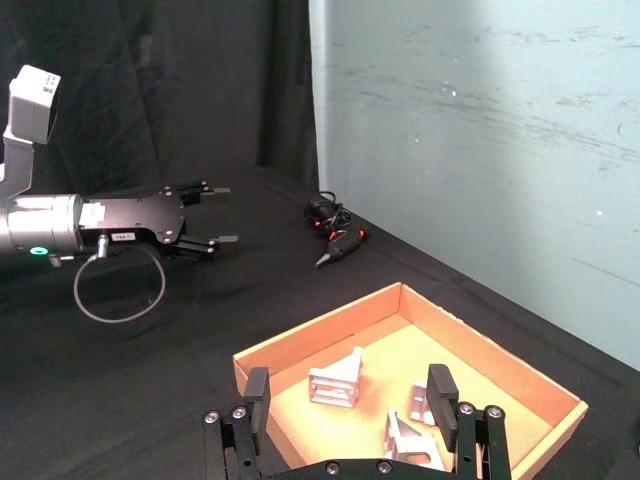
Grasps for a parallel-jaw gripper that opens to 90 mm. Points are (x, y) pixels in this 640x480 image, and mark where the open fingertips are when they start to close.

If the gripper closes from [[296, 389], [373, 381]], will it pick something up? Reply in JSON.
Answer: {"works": true}

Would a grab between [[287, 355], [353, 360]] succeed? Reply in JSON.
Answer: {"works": false, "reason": "finger_hits_object"}

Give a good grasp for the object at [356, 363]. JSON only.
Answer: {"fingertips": [[299, 380], [371, 385]]}

